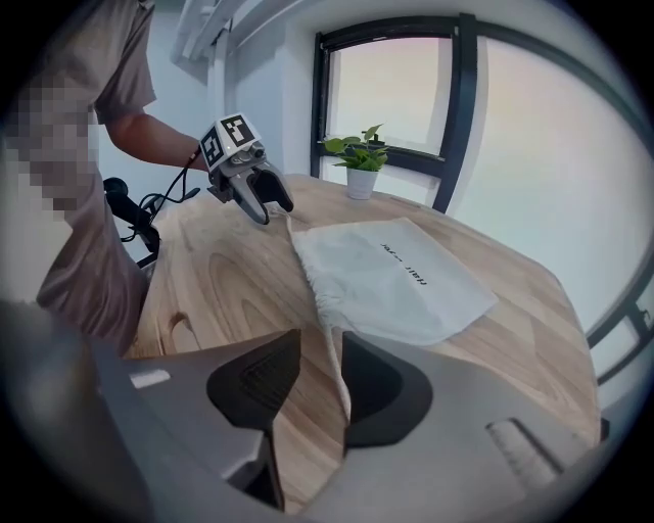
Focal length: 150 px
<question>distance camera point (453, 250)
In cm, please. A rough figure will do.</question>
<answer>Around 28 cm.</answer>
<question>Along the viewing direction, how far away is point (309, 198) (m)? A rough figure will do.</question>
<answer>Somewhere near 0.47 m.</answer>
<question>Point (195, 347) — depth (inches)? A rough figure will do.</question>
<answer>That's 5 in.</answer>
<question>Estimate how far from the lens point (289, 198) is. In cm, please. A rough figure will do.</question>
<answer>It's about 29 cm away.</answer>
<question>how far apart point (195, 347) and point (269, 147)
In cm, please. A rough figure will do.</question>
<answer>approx 118 cm</answer>
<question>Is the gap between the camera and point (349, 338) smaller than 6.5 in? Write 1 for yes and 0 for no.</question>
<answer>1</answer>
